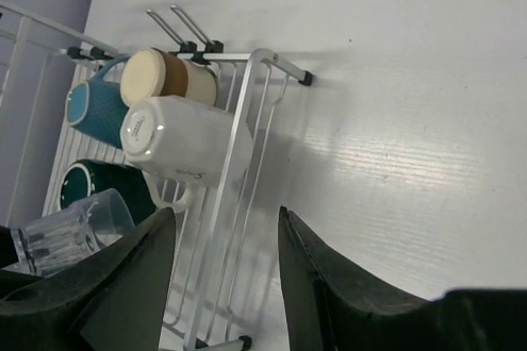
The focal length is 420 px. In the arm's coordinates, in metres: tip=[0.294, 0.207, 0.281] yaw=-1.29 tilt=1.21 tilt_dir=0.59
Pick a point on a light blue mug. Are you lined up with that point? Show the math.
Light blue mug: pixel (98, 106)
Where the gripper would land, going straight down: (434, 244)
Offset right in the picture ~ -0.288 m
Offset up in the picture ~ 0.146 m
Picture right, in the arm's axes = (cos(yaw), sin(yaw)) = (cos(-1.29), sin(-1.29)) = (0.277, -0.961)
Picture up, in the arm's axes = (-sin(yaw), cos(yaw)) = (0.961, 0.277)
Move = offset right * picture right + offset up * picture up = -0.288 * (0.277, -0.961) + 0.146 * (0.961, 0.277) = (0.061, 0.317) m
Target = tip + move = (0.294, 0.207) + (0.061, 0.317) = (0.355, 0.524) m
Length of the move = sqrt(0.061**2 + 0.317**2) = 0.323 m
Lined up (within 0.02 m)? 0.323 >= 0.02, so no
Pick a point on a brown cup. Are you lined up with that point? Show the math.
Brown cup: pixel (167, 74)
Where the gripper would land, going straight down: (434, 244)
Offset right in the picture ~ -0.202 m
Offset up in the picture ~ 0.166 m
Picture right, in the arm's axes = (cos(yaw), sin(yaw)) = (cos(-1.29), sin(-1.29)) = (0.277, -0.961)
Picture up, in the arm's axes = (-sin(yaw), cos(yaw)) = (0.961, 0.277)
Move = offset right * picture right + offset up * picture up = -0.202 * (0.277, -0.961) + 0.166 * (0.961, 0.277) = (0.104, 0.240) m
Target = tip + move = (0.294, 0.207) + (0.104, 0.240) = (0.398, 0.447) m
Length of the move = sqrt(0.104**2 + 0.240**2) = 0.262 m
Lined up (within 0.02 m)? 0.262 >= 0.02, so no
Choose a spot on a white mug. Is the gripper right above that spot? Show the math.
White mug: pixel (183, 144)
Where the gripper would land, going straight down: (434, 244)
Offset right in the picture ~ -0.160 m
Offset up in the picture ~ 0.085 m
Picture right, in the arm's axes = (cos(yaw), sin(yaw)) = (cos(-1.29), sin(-1.29)) = (0.277, -0.961)
Picture up, in the arm's axes = (-sin(yaw), cos(yaw)) = (0.961, 0.277)
Move = offset right * picture right + offset up * picture up = -0.160 * (0.277, -0.961) + 0.085 * (0.961, 0.277) = (0.037, 0.177) m
Target = tip + move = (0.294, 0.207) + (0.037, 0.177) = (0.331, 0.384) m
Length of the move = sqrt(0.037**2 + 0.177**2) = 0.181 m
Lined up (within 0.02 m)? 0.181 >= 0.02, so no
